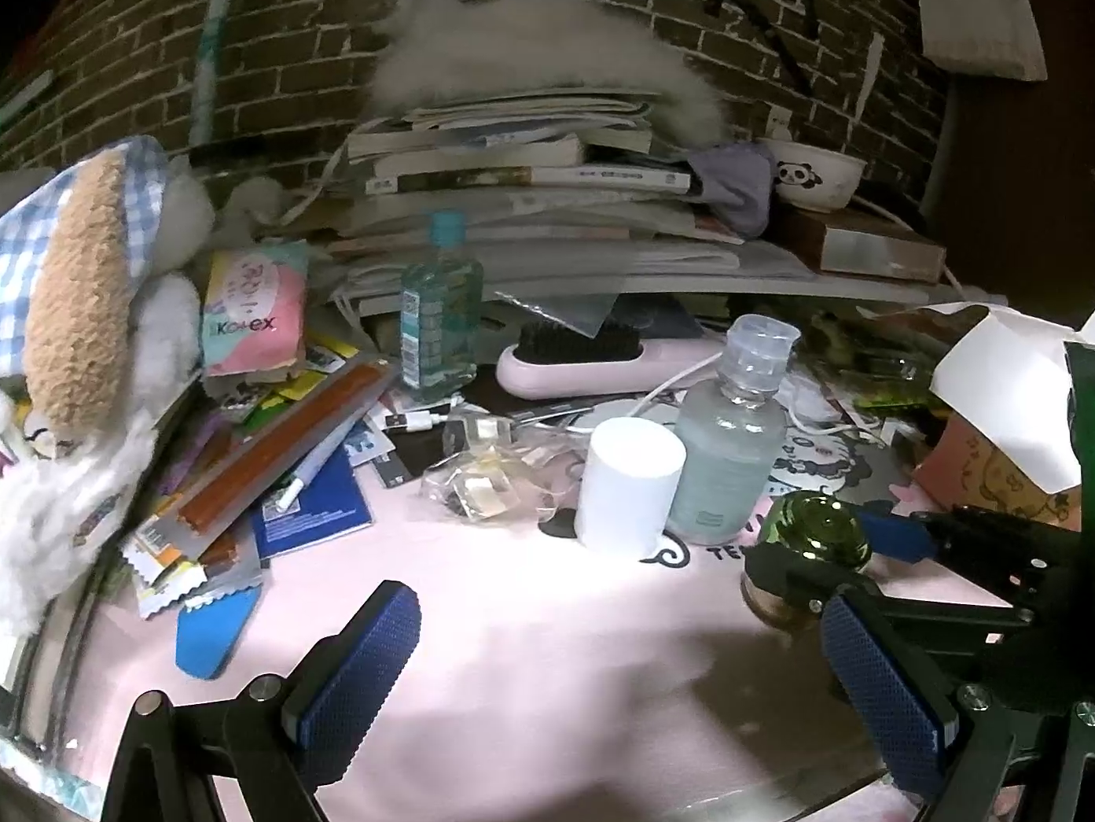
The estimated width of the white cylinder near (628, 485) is 3.8cm.
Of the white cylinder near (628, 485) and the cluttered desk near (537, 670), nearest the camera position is the cluttered desk.
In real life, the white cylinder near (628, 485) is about 6.1cm long.
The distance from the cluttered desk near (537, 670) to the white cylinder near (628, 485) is 7.8cm.
